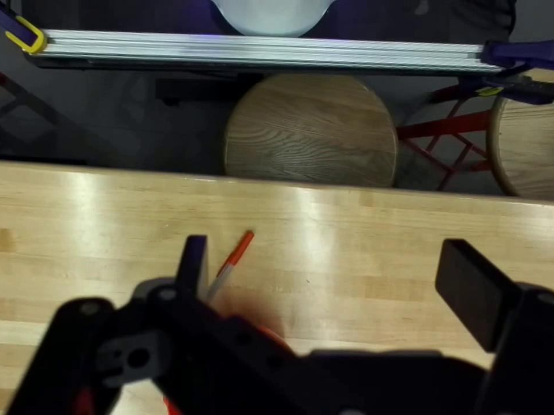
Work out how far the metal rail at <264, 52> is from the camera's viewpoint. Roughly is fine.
0.49 meters.
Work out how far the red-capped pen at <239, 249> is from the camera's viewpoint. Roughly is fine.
0.48 meters.
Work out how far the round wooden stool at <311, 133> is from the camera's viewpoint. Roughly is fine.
0.80 meters.
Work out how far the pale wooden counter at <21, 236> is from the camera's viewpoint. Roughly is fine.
0.47 meters.
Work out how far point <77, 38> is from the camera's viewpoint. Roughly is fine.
0.47 meters.
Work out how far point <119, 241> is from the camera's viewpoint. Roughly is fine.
0.48 meters.
